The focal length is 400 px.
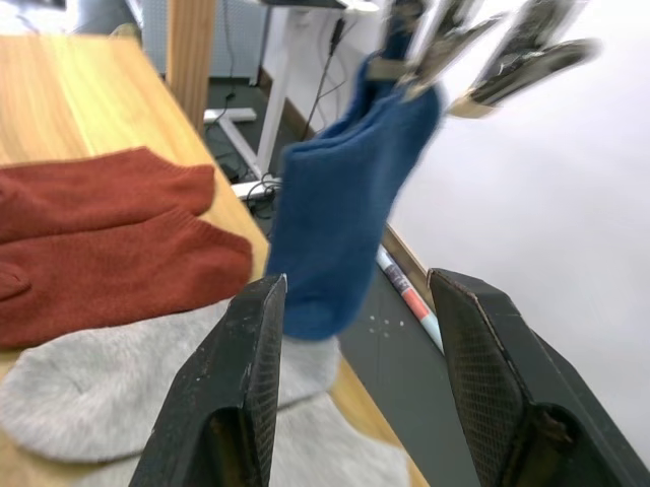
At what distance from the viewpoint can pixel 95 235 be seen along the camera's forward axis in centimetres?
31.1

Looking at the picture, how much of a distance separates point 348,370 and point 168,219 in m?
0.201

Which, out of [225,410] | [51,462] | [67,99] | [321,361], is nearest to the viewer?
[225,410]

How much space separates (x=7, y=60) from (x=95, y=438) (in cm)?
45.8

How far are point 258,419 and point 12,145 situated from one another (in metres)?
0.419

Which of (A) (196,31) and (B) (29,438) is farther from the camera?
(A) (196,31)

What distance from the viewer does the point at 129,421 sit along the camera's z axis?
0.222 meters

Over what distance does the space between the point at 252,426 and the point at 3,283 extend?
0.882 feet

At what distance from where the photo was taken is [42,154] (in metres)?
0.363

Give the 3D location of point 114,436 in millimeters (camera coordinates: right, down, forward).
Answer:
(-115, 107, 215)

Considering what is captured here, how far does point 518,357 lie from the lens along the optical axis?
0.064 m

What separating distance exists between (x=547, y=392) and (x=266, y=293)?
54 mm

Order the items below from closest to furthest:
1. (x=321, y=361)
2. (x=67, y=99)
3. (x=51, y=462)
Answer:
1. (x=51, y=462)
2. (x=321, y=361)
3. (x=67, y=99)

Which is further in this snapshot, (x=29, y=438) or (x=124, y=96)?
(x=124, y=96)

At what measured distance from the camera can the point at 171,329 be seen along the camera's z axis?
272 mm

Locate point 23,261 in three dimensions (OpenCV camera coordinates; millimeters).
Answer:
(-206, 13, 267)

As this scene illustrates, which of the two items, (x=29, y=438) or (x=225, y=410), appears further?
(x=29, y=438)

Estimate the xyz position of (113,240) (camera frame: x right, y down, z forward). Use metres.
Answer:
(-0.169, 0.000, 0.314)

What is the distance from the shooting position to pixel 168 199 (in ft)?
1.209

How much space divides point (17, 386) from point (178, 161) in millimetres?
257

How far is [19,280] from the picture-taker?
255mm

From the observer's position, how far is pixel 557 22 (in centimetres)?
15.5

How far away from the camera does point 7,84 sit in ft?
1.365
